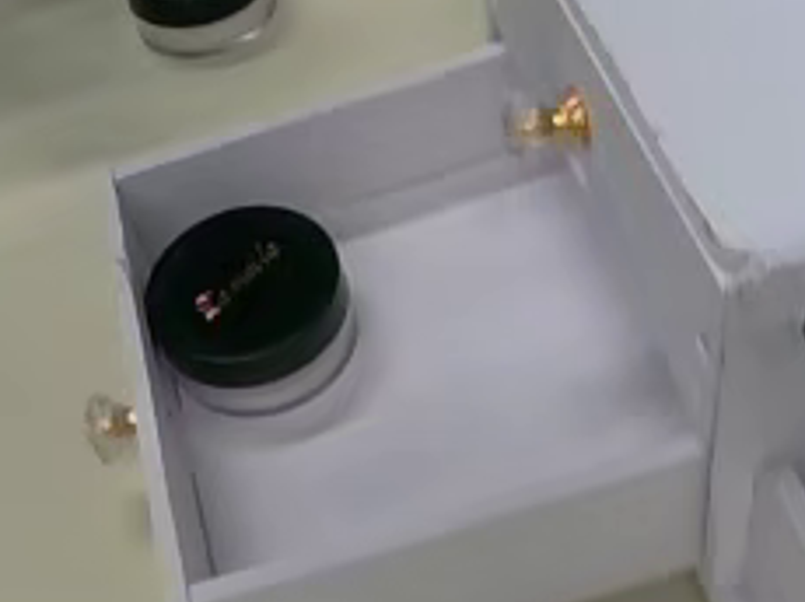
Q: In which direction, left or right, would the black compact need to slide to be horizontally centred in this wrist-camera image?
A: Right.
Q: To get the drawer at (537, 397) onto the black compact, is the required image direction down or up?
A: Up.
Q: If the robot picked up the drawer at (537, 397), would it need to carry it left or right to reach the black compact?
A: Left.
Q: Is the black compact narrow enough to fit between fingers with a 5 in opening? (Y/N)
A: Y.
